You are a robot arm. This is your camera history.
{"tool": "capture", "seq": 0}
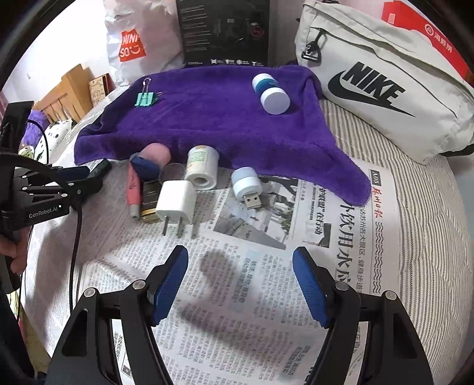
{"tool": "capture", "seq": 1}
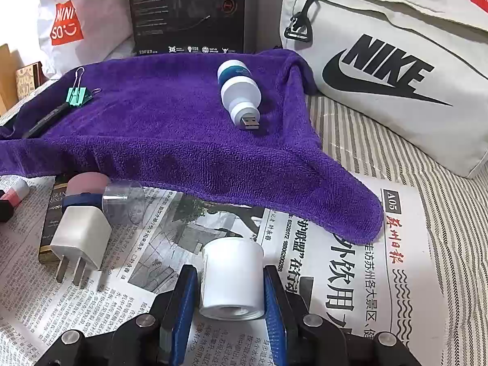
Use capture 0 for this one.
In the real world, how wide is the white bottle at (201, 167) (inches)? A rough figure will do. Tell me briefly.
roughly 1 in
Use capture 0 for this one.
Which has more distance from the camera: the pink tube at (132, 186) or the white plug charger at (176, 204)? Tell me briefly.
That's the pink tube.
